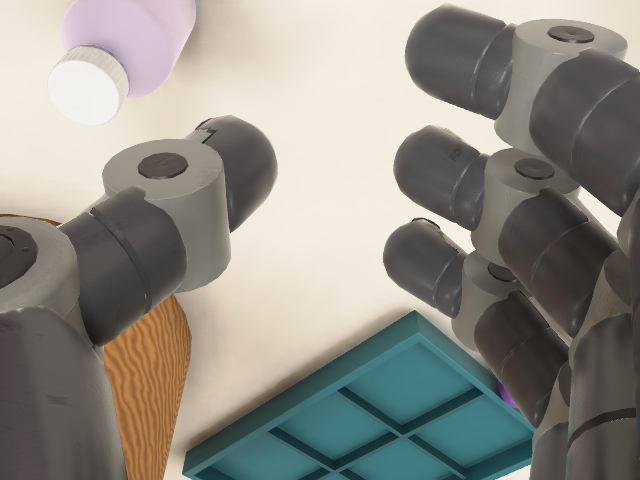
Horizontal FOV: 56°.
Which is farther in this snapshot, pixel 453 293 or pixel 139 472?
pixel 139 472

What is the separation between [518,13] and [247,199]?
292 mm

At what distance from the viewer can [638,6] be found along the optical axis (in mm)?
361

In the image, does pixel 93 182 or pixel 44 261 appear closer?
pixel 44 261

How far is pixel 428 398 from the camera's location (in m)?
0.59

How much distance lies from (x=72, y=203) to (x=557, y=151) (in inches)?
16.30

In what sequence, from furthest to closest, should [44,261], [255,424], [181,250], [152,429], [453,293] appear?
[255,424], [152,429], [453,293], [181,250], [44,261]

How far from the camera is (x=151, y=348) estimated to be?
1.489 ft

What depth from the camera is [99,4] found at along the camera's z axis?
0.921ft

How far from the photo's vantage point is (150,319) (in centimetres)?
46.7

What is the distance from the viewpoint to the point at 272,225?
0.47m

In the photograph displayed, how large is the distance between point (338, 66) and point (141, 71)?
14.2 cm

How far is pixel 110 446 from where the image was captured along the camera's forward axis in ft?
0.27

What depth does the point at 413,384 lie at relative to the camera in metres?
0.57

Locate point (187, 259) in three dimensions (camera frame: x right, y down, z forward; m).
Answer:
(-0.028, 0.004, 0.126)

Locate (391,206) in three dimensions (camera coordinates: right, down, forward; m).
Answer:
(0.054, -0.025, 0.453)

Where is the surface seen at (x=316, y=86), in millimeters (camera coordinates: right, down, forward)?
(-2, -101, 394)

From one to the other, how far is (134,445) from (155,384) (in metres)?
0.06

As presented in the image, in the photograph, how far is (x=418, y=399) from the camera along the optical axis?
58.7 centimetres

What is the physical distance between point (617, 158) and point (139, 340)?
1.324 ft

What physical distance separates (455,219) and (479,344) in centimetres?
3.2

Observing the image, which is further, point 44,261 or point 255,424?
point 255,424

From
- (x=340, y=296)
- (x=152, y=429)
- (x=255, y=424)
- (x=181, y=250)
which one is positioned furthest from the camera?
(x=255, y=424)
